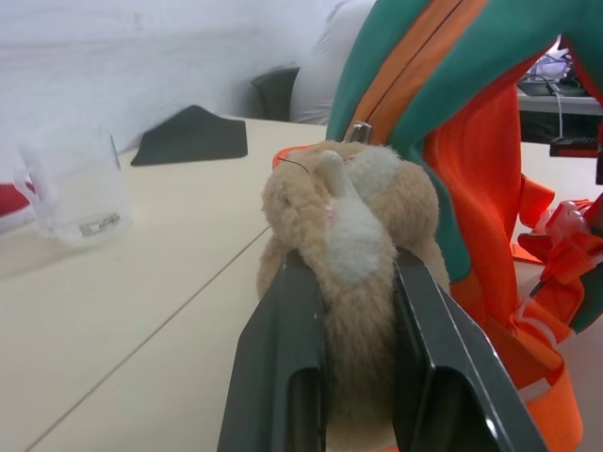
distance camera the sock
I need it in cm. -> Not in view.
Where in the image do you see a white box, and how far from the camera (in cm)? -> Not found.
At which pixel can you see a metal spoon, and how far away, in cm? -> No metal spoon in view.
Find the tan plush toy and give the pixel. -> [354, 216]
